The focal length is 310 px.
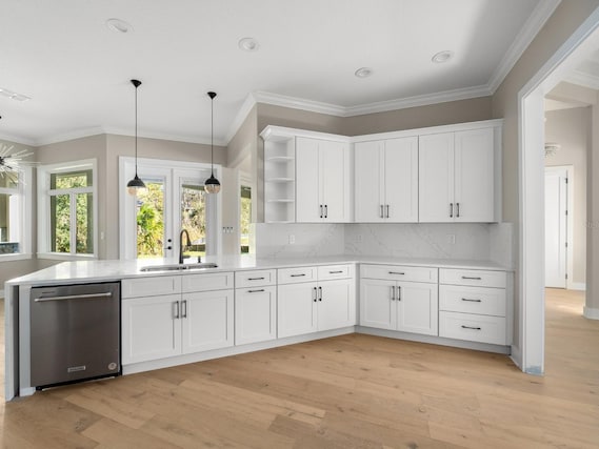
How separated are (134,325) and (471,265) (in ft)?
10.7

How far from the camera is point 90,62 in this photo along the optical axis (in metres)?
2.96

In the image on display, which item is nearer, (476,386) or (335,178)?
(476,386)

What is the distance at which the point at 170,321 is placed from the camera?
2722 millimetres

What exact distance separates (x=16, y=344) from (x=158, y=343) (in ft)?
3.27

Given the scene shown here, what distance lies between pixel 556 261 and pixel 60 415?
748 cm

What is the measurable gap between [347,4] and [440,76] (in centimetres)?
162

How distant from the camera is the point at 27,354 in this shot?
2.26 m

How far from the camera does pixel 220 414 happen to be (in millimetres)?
2090

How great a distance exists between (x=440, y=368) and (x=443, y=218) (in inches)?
62.4

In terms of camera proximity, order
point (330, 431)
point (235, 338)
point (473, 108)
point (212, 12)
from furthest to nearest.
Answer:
point (473, 108) > point (235, 338) > point (212, 12) > point (330, 431)

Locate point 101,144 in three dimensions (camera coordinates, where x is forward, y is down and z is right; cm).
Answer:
(501, -132, -328)

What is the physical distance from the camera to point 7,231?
5363 mm

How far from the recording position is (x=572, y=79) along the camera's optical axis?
407 centimetres

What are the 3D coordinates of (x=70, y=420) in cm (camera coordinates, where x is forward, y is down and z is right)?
(199, 129, -152)

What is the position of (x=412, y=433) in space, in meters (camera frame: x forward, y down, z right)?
(1.94, 1.28, 0.69)

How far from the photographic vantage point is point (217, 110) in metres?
4.35

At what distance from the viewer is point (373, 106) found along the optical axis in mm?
4132

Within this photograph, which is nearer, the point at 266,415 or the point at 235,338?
the point at 266,415

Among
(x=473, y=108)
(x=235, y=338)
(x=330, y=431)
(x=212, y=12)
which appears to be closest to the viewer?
(x=330, y=431)

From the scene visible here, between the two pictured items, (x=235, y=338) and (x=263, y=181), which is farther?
(x=263, y=181)

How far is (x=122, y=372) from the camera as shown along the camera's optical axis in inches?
102

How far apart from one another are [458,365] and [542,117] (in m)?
2.30
